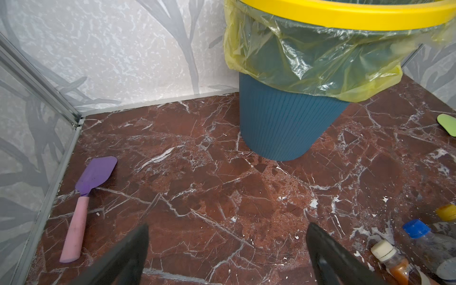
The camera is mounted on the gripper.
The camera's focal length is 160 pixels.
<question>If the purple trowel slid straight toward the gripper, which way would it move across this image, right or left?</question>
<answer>Right.</answer>
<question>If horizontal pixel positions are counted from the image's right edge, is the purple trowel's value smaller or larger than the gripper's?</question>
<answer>Larger.</answer>
